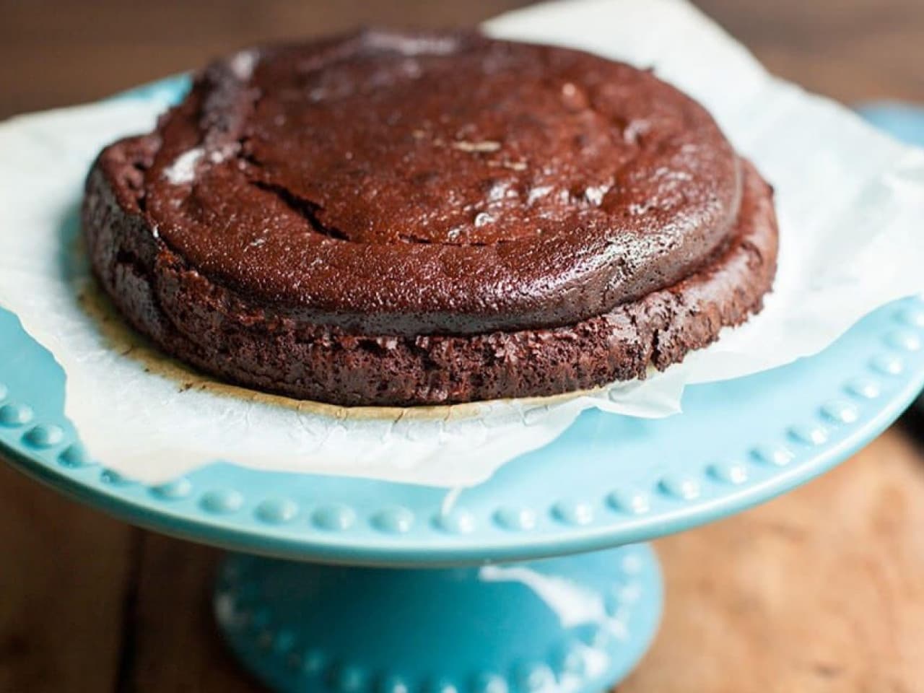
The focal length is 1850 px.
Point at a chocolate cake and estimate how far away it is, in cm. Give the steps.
Pixel: (427, 220)
Edges: (83, 220), (776, 231)
Size in pixels = sqrt((776 - 83)^2 + (231 - 220)^2) = 693 px
Real size: about 20.3 cm
Depth = focal length * real size / size in pixels = 1850 * 20.3 / 693 = 54.2 cm
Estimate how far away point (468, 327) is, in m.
0.511
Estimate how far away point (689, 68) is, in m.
0.692
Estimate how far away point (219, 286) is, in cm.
52.2
